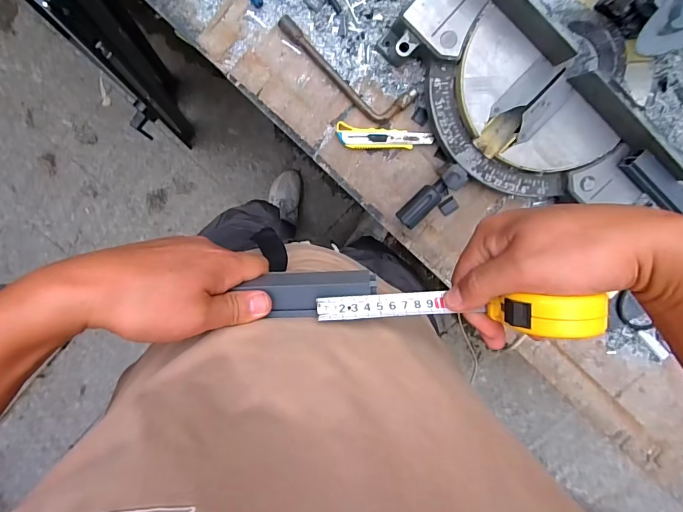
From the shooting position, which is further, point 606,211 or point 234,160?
point 234,160

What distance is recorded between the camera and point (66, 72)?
1.251 meters

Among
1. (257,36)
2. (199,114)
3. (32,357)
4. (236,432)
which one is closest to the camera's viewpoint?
(236,432)

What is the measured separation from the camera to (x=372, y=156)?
71.1 centimetres

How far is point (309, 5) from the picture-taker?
656 millimetres

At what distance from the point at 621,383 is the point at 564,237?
74.0 cm

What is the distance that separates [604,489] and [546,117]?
5.783 ft

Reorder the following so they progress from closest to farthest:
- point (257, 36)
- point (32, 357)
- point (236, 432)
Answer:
1. point (236, 432)
2. point (32, 357)
3. point (257, 36)

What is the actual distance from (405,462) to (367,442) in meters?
0.024

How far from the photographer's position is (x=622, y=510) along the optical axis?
1.799 metres

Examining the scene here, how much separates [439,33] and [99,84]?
3.933 ft

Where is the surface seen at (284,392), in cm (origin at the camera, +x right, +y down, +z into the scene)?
(-3.9, 9.1, 27.3)

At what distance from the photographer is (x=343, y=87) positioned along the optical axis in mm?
677

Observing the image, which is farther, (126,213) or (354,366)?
(126,213)

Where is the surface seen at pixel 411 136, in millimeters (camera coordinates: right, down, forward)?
(119, -208, 692)

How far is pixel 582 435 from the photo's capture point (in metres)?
1.685

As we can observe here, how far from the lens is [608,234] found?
25.8 centimetres

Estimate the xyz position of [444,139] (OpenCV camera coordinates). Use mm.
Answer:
(167, -194, 663)

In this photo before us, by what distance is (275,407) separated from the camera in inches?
10.25

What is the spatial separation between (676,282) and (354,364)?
0.680ft

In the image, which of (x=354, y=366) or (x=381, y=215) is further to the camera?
(x=381, y=215)

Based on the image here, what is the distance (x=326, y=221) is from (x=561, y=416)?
1202 mm

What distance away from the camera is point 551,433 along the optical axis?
168.9cm
